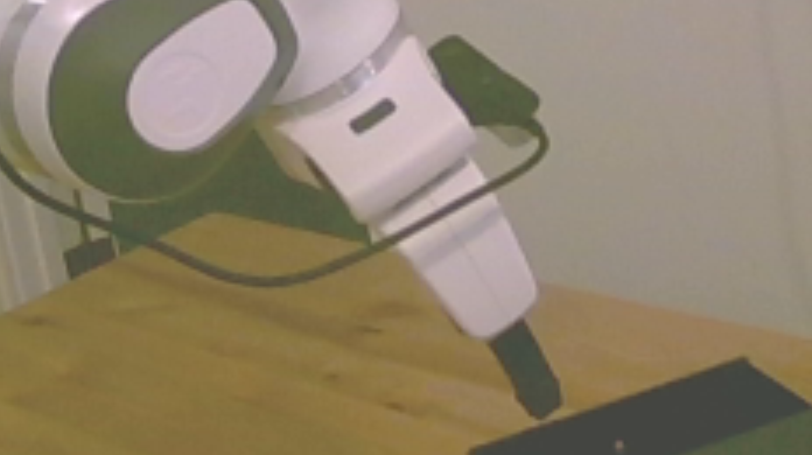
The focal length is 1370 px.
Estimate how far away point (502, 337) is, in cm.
65.6
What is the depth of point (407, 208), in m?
0.587
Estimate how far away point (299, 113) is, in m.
0.607
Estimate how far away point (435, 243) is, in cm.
58.4
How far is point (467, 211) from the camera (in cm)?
58.6
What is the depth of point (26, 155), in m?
0.561
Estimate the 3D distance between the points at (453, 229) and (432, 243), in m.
0.011
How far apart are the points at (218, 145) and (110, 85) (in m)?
0.052
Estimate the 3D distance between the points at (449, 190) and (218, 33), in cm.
12.3
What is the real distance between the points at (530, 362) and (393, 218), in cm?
13.5
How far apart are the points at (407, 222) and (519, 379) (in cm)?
13.8
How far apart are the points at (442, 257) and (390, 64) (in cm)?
8.9
